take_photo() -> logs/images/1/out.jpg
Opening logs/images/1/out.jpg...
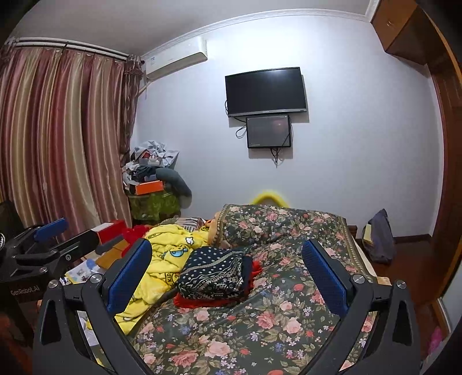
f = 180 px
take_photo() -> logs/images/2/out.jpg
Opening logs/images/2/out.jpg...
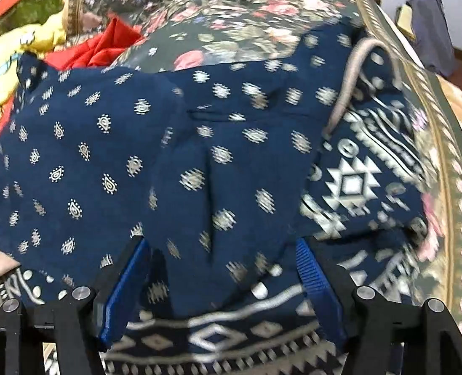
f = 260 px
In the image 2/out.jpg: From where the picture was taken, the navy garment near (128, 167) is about 13.7 centimetres away.
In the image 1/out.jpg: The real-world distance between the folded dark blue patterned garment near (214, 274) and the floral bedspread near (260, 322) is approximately 19.7 centimetres.
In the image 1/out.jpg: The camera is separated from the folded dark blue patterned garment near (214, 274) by 47.3 centimetres.
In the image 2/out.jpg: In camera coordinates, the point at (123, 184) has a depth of 13.7 centimetres.
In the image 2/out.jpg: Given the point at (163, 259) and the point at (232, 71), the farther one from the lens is the point at (232, 71).
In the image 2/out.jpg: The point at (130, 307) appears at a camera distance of 8.2 centimetres.
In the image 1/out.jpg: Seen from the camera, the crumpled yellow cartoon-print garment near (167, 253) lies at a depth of 65.3 centimetres.
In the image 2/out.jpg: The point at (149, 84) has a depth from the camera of 14.7 centimetres.
